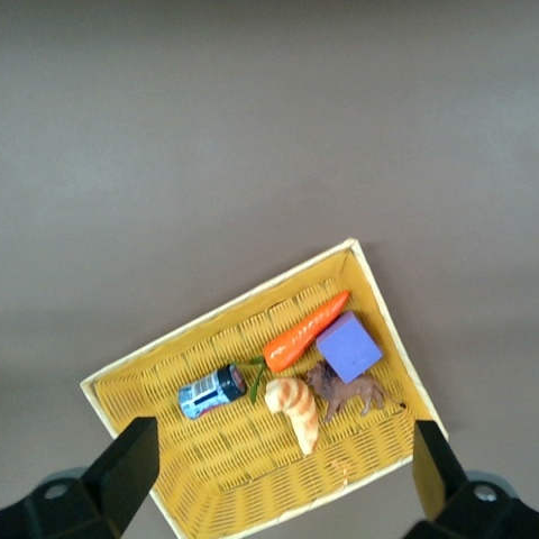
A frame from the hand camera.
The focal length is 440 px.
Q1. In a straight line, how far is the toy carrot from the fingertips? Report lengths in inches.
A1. about 15.7 inches

